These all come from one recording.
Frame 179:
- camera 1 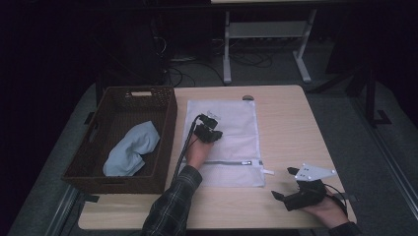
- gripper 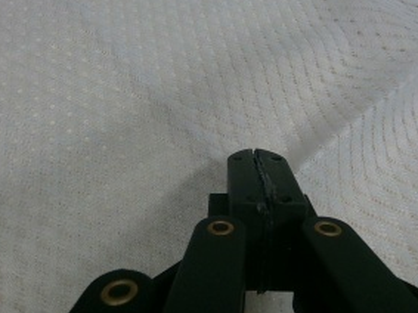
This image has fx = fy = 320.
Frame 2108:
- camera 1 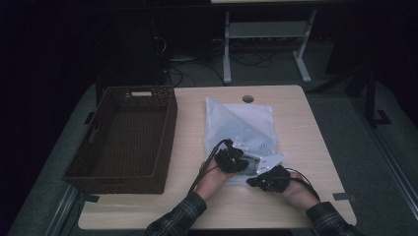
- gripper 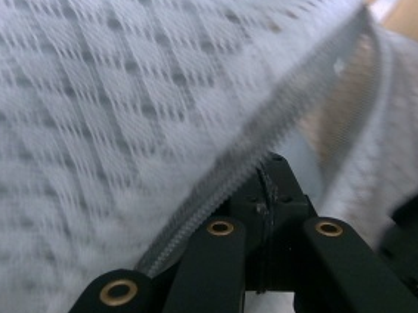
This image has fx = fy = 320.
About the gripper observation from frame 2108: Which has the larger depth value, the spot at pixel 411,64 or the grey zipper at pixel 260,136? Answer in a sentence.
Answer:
Given the spot at pixel 411,64 and the grey zipper at pixel 260,136, the farther one from the lens is the spot at pixel 411,64.
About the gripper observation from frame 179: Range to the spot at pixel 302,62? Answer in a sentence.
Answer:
From the lens, the spot at pixel 302,62 is about 0.140 m away.
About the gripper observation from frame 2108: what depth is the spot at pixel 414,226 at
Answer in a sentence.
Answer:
The spot at pixel 414,226 sits 0.098 m from the camera.
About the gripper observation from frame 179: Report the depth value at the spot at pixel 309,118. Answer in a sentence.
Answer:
The camera is separated from the spot at pixel 309,118 by 0.128 m.
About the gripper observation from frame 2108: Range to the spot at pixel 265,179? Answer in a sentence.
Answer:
The camera depth at the spot at pixel 265,179 is 0.090 m.
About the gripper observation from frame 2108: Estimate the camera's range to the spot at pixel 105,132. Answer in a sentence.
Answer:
The spot at pixel 105,132 is at a depth of 0.093 m.
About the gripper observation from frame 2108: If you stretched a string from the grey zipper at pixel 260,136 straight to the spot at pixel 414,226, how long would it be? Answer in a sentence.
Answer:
Going straight from the grey zipper at pixel 260,136 to the spot at pixel 414,226 covers 0.058 m.
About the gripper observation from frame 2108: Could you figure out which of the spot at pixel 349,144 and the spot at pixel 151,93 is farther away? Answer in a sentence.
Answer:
Of the spot at pixel 349,144 and the spot at pixel 151,93, the one farther from the camera is the spot at pixel 349,144.
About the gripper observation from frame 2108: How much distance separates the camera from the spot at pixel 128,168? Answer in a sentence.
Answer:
The spot at pixel 128,168 sits 0.090 m from the camera.
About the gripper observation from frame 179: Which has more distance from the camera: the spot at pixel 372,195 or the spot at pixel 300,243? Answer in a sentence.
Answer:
Between the spot at pixel 300,243 and the spot at pixel 372,195, the greater distance from the camera belongs to the spot at pixel 372,195.
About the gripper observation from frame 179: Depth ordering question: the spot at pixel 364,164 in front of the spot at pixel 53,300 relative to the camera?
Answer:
No.
